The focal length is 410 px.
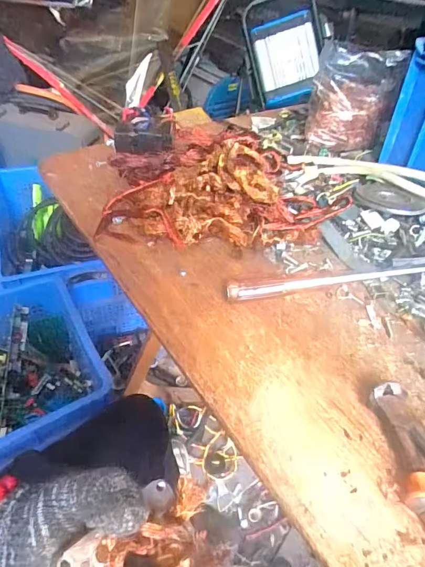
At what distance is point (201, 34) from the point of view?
1528 mm

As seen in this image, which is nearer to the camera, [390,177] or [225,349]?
[225,349]

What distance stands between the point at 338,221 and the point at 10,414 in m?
0.72

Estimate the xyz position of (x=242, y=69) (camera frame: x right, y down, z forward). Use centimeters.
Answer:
(15.6, -111.1, 210.5)

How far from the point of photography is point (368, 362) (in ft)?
1.23

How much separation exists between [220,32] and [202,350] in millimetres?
1884

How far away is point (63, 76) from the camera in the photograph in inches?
60.43

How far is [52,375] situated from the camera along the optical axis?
87.3cm

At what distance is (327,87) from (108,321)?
2.742 feet

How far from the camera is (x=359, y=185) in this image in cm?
58.6

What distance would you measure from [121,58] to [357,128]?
1167 millimetres

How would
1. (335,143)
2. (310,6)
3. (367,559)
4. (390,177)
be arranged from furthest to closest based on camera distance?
(310,6)
(335,143)
(390,177)
(367,559)

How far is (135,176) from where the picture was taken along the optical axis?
0.55 meters

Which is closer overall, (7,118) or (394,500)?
(394,500)

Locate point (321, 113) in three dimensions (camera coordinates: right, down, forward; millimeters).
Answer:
(172, -267, 638)

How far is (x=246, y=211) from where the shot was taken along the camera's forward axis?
491 millimetres

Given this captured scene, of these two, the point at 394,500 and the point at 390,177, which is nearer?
the point at 394,500

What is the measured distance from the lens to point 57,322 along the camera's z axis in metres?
0.98

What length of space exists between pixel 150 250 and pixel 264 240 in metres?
0.14

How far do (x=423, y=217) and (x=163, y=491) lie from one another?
45.0 cm

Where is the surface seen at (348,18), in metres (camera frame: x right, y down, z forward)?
(0.379, -0.738, 1.129)

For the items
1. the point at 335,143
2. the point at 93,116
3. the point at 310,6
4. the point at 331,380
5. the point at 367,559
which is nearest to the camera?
the point at 367,559

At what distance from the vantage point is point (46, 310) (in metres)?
0.97
